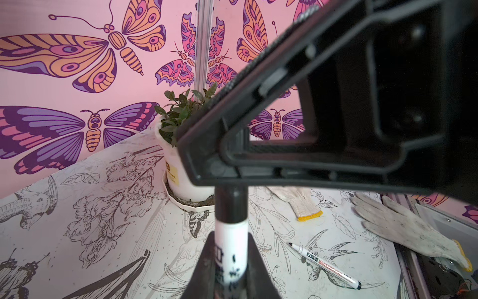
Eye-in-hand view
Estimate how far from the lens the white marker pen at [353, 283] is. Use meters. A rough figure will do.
0.29 metres.
